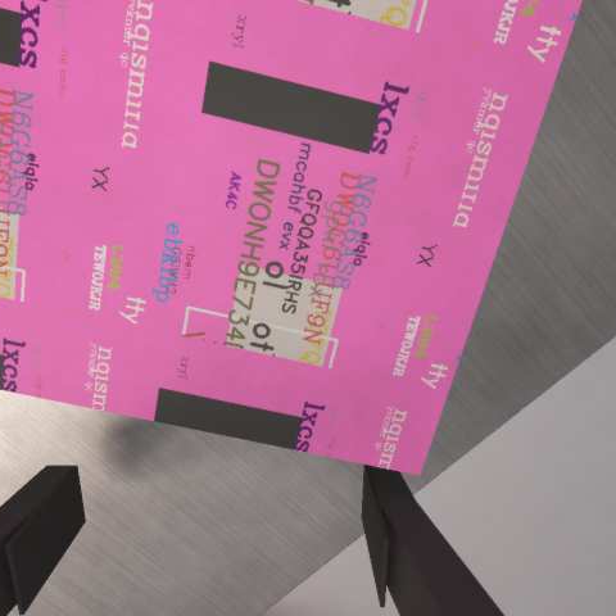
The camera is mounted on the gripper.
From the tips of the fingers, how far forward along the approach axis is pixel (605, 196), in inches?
Around 0.4 in forward.
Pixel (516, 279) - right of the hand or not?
yes
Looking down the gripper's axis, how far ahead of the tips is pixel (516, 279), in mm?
10 mm ahead.
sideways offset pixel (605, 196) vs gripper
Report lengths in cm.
Approximately 12.1 cm to the right.
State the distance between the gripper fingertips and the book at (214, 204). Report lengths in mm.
Close to 95 mm.
